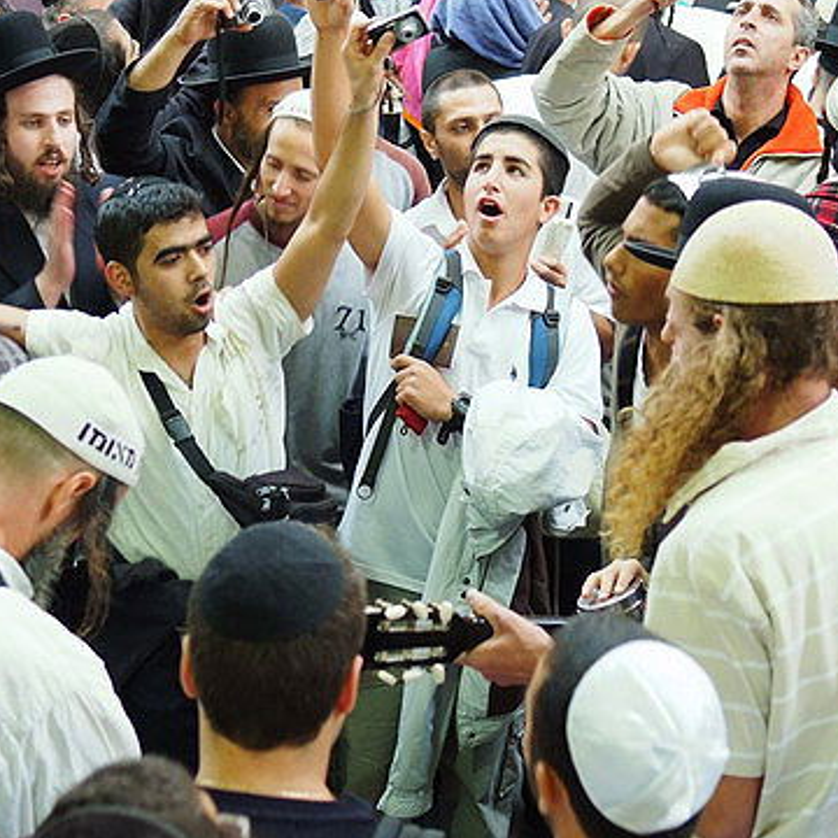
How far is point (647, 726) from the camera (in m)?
2.02
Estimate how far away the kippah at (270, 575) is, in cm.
233.0
